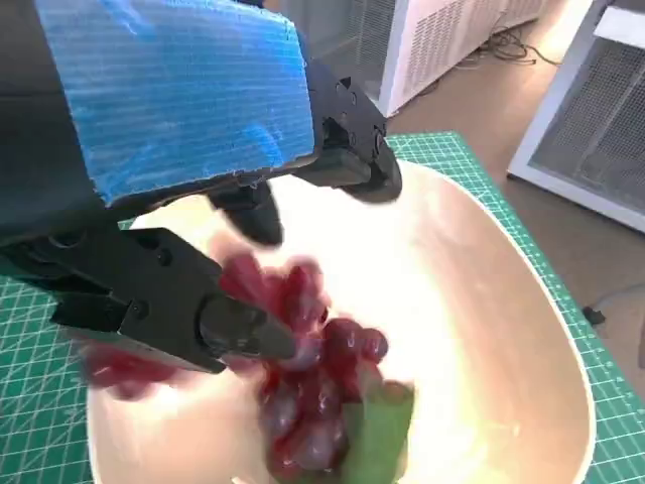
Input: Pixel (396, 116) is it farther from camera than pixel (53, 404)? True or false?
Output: true
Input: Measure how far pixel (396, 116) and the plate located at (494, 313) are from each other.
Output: Somewhere around 177.8 cm.
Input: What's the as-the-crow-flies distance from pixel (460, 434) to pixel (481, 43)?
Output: The distance is about 262.3 cm.
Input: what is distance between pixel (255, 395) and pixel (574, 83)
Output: Straight line: 149.7 cm.
